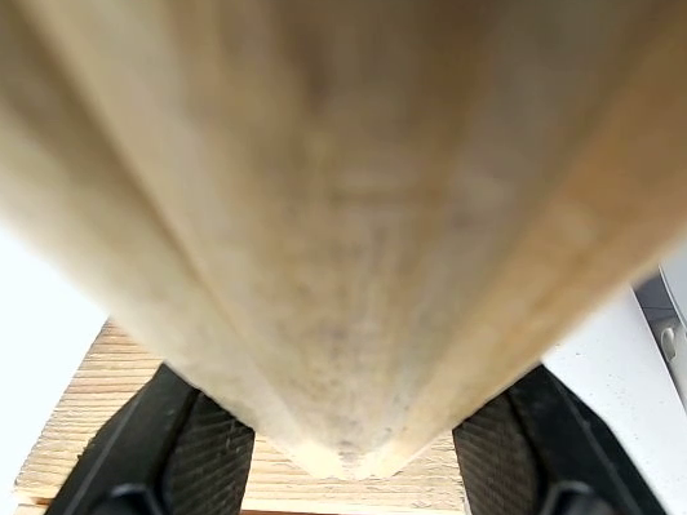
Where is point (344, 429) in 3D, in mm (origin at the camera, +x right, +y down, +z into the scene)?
(0, 31, 68)

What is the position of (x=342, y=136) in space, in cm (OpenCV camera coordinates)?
(0.0, -1.1, 3.6)

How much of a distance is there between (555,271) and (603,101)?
0.019 metres

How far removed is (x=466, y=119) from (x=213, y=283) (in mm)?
33

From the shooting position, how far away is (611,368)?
26.1cm

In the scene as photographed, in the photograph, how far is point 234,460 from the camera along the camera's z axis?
2.80 inches

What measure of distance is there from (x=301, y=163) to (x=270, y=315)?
0.021 metres

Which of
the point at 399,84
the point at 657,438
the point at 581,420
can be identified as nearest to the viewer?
the point at 399,84

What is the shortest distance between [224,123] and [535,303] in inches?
1.66

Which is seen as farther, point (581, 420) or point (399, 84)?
point (581, 420)

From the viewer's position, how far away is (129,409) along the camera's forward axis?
0.061 m

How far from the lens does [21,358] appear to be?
310 mm

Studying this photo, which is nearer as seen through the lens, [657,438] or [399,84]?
[399,84]

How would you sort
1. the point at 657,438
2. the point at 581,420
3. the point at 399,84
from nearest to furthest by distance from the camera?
the point at 399,84 → the point at 581,420 → the point at 657,438

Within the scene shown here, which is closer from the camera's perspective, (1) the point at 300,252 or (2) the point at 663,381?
(1) the point at 300,252

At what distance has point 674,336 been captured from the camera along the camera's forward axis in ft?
0.835

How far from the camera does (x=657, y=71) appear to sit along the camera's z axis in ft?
0.116

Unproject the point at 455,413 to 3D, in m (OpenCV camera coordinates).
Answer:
(0.020, 0.028, 0.068)

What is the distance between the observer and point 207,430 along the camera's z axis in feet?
0.204

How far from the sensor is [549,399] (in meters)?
0.061

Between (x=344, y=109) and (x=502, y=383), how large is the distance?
51 millimetres

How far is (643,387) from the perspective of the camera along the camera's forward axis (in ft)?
0.816

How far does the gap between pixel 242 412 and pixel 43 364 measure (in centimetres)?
32.7
